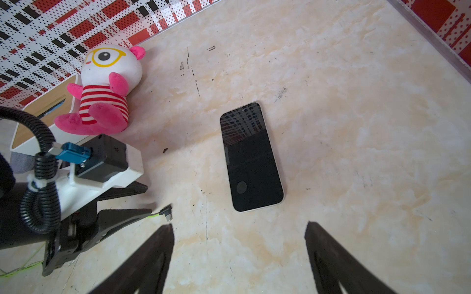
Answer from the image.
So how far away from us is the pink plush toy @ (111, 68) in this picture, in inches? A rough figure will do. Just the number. 13
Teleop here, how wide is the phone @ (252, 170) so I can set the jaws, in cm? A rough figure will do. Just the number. 7
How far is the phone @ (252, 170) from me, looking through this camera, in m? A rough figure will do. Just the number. 0.24
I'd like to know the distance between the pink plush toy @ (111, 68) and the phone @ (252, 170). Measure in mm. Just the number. 329
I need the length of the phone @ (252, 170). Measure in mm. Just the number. 150
